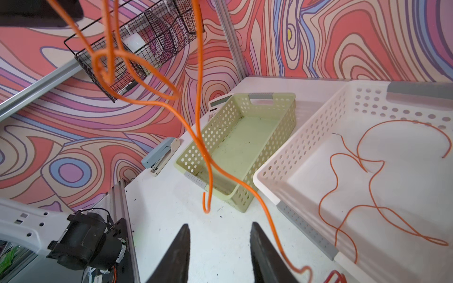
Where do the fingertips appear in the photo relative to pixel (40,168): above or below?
below

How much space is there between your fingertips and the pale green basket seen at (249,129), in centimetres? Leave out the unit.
43.1

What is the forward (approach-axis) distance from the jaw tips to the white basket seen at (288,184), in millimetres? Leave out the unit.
192

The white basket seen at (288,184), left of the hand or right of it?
right

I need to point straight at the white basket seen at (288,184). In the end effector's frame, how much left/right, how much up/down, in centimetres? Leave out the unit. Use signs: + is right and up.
15.1, -13.5

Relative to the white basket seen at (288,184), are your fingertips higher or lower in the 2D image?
lower

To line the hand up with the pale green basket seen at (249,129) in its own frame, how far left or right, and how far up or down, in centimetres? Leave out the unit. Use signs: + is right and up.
10.6, -10.8

